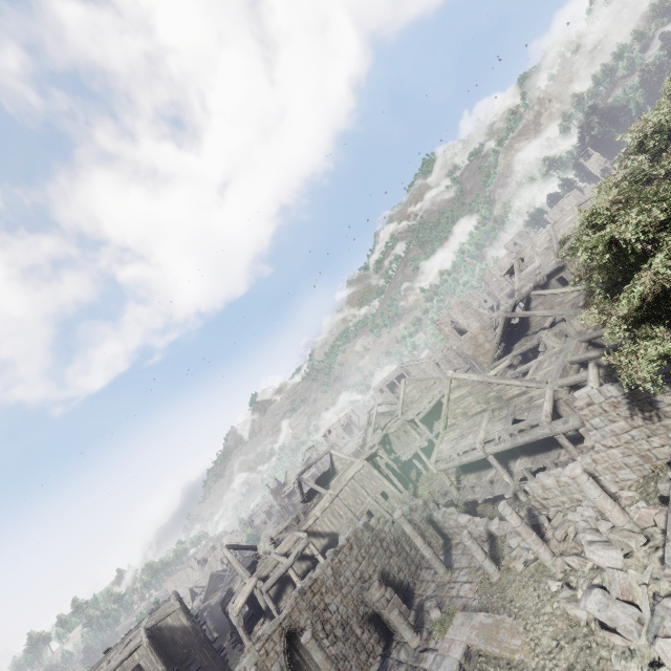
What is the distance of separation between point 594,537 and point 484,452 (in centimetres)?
762

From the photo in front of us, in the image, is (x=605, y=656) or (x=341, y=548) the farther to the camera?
(x=341, y=548)

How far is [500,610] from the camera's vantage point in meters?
13.3

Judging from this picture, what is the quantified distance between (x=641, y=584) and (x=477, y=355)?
4484 cm

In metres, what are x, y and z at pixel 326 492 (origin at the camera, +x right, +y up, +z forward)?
(-0.86, -15.05, 32.22)

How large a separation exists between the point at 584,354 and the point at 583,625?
1201 cm

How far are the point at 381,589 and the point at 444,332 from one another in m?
41.5

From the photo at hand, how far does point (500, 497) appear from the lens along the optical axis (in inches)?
827

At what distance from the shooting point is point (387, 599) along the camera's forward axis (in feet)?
57.0

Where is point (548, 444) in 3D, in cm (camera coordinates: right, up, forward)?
(1167, -593, 1834)

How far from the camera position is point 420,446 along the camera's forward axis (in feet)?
117

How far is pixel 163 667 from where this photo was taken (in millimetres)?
21297

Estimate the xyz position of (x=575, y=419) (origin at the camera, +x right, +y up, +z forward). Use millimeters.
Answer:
(10399, -3663, 14562)

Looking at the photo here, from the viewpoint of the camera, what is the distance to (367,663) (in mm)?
16234

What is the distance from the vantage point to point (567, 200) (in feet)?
184

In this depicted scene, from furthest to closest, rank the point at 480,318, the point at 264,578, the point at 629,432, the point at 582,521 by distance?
1. the point at 480,318
2. the point at 264,578
3. the point at 582,521
4. the point at 629,432

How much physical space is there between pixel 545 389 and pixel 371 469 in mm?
21418

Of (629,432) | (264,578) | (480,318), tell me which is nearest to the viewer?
(629,432)

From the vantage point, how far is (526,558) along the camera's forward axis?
14281mm

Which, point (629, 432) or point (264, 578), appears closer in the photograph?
point (629, 432)

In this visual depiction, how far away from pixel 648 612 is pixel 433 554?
1079 cm

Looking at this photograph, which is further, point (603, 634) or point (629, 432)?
point (629, 432)

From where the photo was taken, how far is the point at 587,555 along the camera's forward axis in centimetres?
1057
